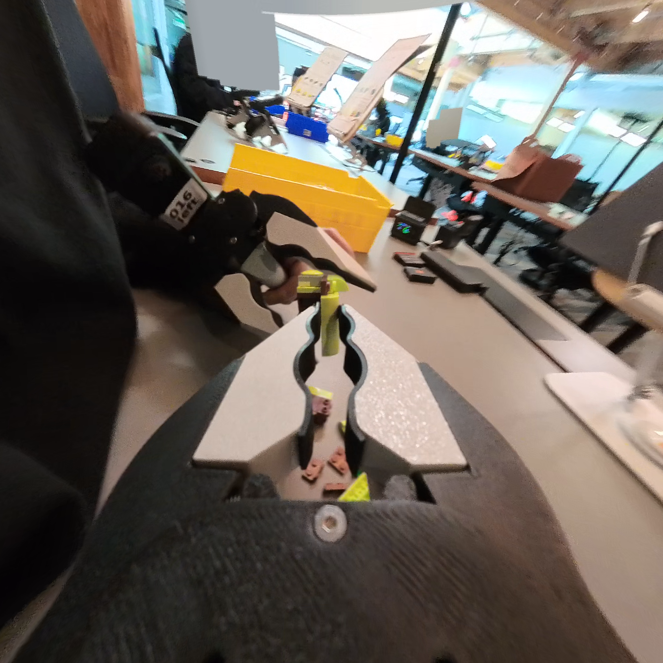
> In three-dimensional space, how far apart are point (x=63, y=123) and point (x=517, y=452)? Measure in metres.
0.45
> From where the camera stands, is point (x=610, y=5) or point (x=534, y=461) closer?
point (x=534, y=461)
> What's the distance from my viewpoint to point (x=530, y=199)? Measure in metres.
1.99
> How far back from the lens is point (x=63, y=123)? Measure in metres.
0.19
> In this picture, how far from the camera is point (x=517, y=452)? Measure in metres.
0.27
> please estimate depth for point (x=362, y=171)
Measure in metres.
1.24
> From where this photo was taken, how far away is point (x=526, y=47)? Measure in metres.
4.88
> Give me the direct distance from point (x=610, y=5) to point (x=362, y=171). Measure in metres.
6.40
